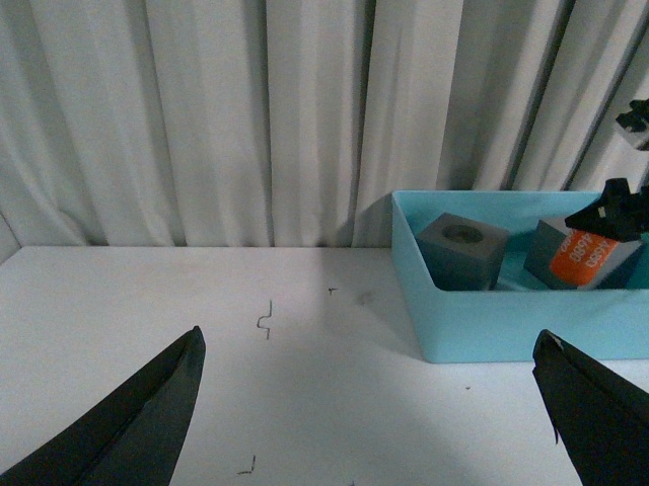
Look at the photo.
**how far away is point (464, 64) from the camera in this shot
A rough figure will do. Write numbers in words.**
four hundred ninety-seven millimetres

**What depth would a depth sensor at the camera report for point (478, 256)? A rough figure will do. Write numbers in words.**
four hundred sixty millimetres

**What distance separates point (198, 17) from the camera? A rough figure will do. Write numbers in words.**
four hundred forty millimetres

